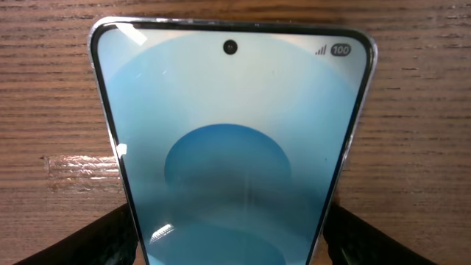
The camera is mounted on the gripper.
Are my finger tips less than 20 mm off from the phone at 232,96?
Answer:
no
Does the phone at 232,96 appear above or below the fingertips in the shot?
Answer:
above
